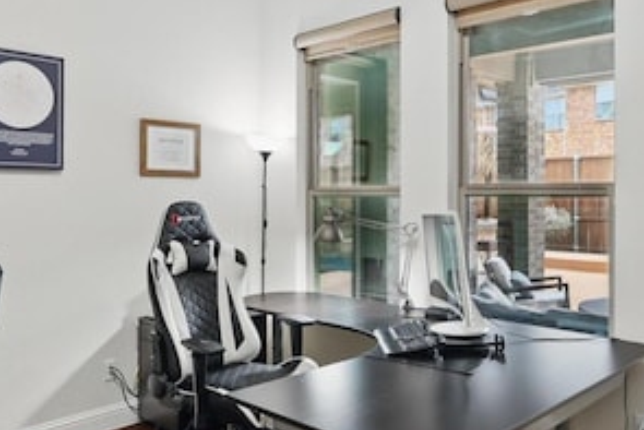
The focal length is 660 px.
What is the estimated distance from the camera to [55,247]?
3350mm

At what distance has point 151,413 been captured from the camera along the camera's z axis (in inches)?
142

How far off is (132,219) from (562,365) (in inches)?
92.7

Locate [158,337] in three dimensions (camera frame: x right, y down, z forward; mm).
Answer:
(-669, 498, 2776)

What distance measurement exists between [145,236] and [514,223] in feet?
6.48

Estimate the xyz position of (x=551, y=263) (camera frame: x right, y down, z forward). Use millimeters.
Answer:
(1051, 216, 3020)

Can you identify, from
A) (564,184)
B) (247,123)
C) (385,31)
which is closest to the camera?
(564,184)

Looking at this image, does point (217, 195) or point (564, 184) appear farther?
point (217, 195)

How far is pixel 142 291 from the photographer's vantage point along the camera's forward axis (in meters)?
3.72

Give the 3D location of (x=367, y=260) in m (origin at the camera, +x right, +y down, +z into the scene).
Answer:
(0.27, 0.26, 3.91)

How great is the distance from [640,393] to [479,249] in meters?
0.99

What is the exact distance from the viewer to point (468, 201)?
3262 mm

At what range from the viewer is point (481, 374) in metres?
2.19

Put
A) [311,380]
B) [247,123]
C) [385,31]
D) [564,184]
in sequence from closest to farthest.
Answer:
[311,380] < [564,184] < [385,31] < [247,123]

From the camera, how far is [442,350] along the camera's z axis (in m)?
2.49

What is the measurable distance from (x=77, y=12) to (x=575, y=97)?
2477 millimetres

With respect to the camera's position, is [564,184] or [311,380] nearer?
[311,380]

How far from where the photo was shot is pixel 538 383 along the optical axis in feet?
6.90

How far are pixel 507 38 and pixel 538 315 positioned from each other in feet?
4.35

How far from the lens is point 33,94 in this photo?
3.23 m

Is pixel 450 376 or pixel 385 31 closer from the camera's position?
pixel 450 376

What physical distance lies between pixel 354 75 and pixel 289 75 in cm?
42

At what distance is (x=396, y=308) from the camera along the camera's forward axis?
133 inches
